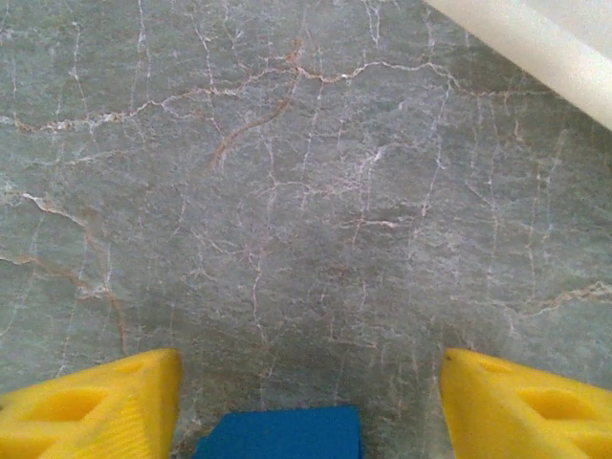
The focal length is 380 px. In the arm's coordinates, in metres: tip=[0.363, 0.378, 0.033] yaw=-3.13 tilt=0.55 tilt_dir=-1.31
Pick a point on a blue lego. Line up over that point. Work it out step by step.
Blue lego: at (278, 435)
Going straight down, the gripper lands at: (317, 355)
Gap right in the image ≈ -0.006 m
Gap up in the image ≈ -0.014 m
Image right, in the arm's axes = (cos(yaw), sin(yaw)) = (cos(-3.13), sin(-3.13)) = (-1.000, -0.012)
Image up, in the arm's axes = (-sin(yaw), cos(yaw)) = (0.012, -1.000)
Move = gap right × image right + gap up × image up = -0.006 × (-1.000, -0.012) + (-0.014) × (0.012, -1.000) = (0.006, 0.014) m
Goal = tip + move = (0.363, 0.378) + (0.006, 0.014) = (0.369, 0.392) m
Distance to move = √(0.006² + 0.014²) = 0.015 m
Lined up before moving (within 0.02 m)? 0.015 < 0.02, so yes
